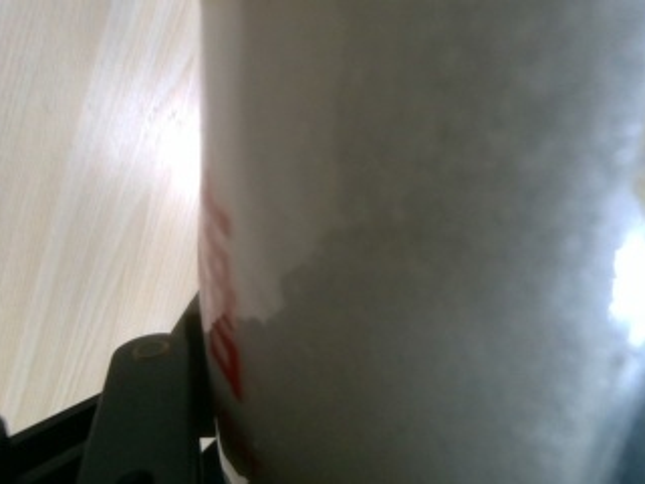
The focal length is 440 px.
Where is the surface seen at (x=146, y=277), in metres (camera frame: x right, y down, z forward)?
(-0.115, 0.023, 0.285)

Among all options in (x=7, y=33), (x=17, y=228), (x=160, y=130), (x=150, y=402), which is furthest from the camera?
(x=160, y=130)

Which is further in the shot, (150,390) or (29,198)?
(29,198)

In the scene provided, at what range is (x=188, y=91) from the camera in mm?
267

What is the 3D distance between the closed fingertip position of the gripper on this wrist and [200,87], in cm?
21.5

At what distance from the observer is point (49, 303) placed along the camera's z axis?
0.211 m

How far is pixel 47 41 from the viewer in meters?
0.170

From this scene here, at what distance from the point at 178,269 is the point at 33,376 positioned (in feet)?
0.403

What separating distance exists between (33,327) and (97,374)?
71 mm

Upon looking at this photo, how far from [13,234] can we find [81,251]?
1.61 inches

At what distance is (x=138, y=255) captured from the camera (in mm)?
267

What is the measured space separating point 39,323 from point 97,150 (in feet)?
0.287

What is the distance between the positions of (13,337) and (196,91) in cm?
17.0

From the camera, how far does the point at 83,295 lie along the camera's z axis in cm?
23.1

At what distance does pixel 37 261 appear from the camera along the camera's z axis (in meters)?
0.196

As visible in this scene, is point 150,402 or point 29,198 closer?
point 150,402

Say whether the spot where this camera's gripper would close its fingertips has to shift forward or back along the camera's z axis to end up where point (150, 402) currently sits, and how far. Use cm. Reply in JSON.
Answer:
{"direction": "back", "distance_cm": 4.8}

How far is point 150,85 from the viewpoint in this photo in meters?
0.233

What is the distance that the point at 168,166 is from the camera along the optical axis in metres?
0.270

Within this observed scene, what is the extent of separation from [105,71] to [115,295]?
0.127 meters

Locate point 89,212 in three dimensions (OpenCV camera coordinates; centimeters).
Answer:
(-11.6, -1.5, 21.7)

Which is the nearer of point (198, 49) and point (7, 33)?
point (7, 33)

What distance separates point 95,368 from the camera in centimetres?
26.1

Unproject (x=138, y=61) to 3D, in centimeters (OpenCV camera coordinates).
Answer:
(-9.3, -9.1, 21.9)

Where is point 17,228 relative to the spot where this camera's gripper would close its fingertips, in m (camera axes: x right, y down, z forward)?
(-0.136, -0.012, 0.069)

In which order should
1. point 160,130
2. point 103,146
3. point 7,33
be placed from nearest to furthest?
point 7,33, point 103,146, point 160,130
